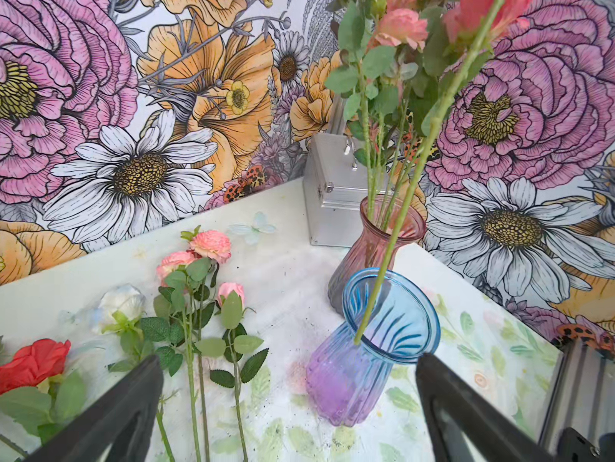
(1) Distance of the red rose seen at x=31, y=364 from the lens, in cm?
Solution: About 32.0 centimeters from the camera.
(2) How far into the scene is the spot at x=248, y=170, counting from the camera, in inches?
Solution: Maybe 27.6 inches.
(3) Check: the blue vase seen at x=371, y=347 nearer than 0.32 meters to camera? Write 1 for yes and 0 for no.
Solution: 1
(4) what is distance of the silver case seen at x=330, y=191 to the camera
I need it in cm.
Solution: The camera is 53.6 centimeters from the silver case seen at x=330, y=191.
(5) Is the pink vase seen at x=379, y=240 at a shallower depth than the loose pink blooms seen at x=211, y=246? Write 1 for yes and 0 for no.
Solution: 1
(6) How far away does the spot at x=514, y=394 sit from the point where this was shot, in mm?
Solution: Roughly 478 millimeters.
